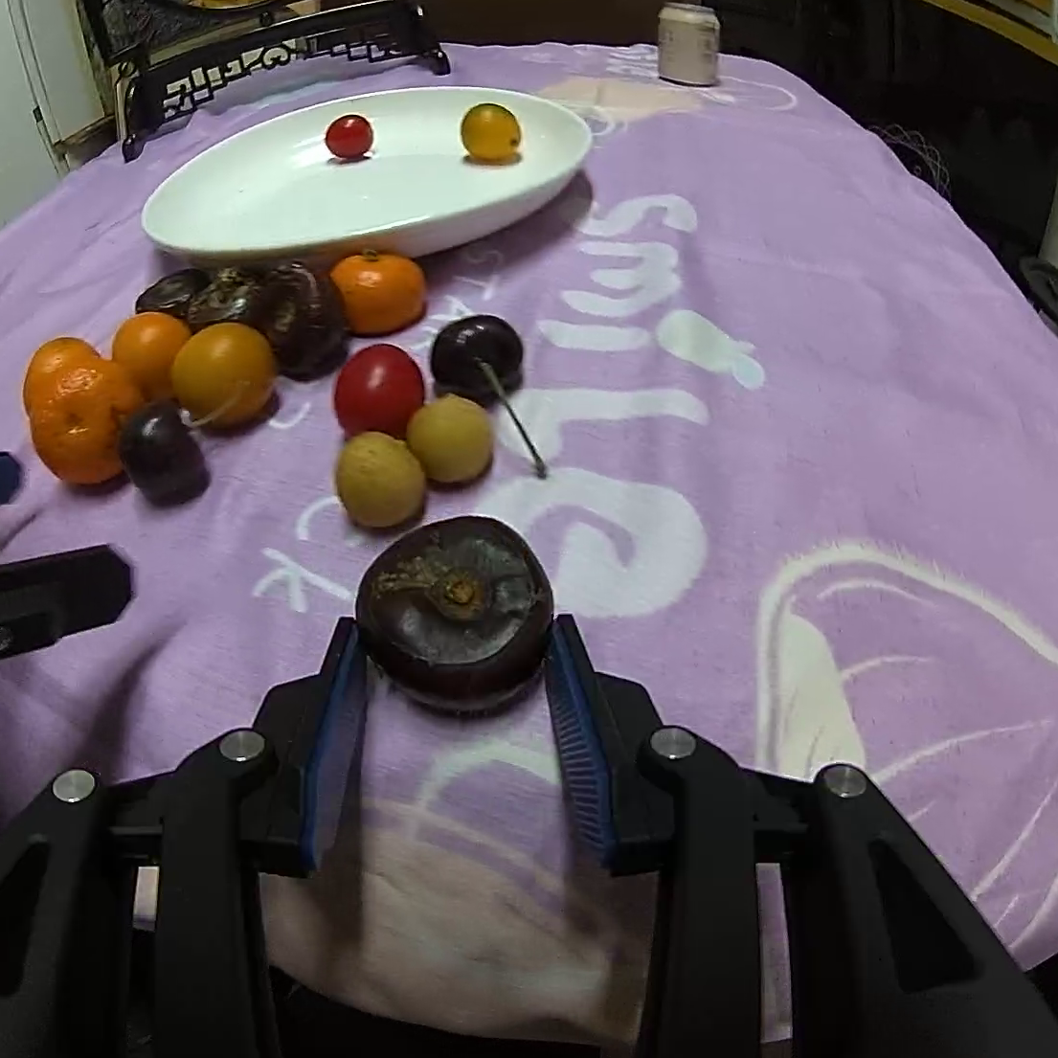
Looking at the front of a transparency of this image, is the tomato at pixel [380, 388] on the left or right of the can at pixel [688, 30]? -> Left.
After turning this image a quarter turn counterclockwise, is the can at pixel [688, 30] above or below the small orange at pixel [380, 289]? -> Above.
Which would a tape measure from the camera show a smaller reading for, the dark brown round fruit at pixel [455, 609] or the can at pixel [688, 30]? -> The dark brown round fruit.
Suppose a cable pulls the tomato at pixel [380, 388] and the dark brown round fruit at pixel [455, 609] toward the lens at the same speed. Does the dark brown round fruit at pixel [455, 609] arrive first? -> Yes.
